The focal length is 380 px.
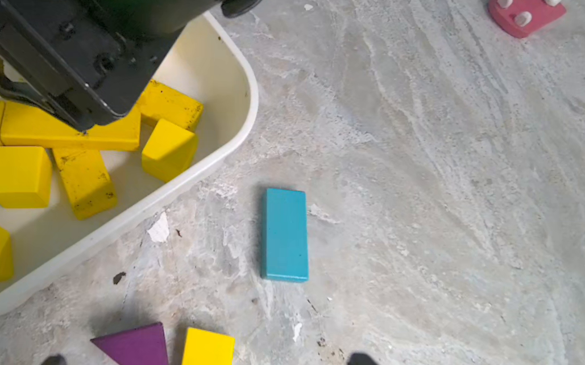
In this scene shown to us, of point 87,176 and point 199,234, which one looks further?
point 199,234

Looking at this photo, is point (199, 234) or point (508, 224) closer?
point (199, 234)

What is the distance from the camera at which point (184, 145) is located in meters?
0.254

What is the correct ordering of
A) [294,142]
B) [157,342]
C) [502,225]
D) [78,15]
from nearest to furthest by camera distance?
1. [78,15]
2. [157,342]
3. [294,142]
4. [502,225]

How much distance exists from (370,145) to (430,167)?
5.2 cm

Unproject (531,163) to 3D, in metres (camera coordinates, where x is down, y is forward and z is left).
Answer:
(-0.018, 0.384, -0.197)

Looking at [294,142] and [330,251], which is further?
[294,142]

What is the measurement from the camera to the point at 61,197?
24.3 centimetres

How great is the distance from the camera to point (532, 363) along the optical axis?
0.318 metres

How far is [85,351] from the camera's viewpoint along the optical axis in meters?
0.224

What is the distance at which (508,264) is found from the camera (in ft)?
1.118

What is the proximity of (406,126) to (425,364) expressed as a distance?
172mm

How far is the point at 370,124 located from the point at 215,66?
14.5 centimetres

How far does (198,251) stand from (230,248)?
2.3cm

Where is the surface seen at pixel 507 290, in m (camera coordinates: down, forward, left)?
(0.072, 0.332, -0.152)

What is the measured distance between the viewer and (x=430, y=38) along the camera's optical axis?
405 mm

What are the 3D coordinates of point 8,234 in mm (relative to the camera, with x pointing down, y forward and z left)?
(33, 220, 185)

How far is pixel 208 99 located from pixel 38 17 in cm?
19.5

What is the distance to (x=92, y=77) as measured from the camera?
118 mm

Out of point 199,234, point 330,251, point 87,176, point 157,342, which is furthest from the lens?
point 330,251

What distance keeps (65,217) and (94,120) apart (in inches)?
5.75

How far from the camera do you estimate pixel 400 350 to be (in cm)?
29.0

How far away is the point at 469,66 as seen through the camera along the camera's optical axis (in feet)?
1.332
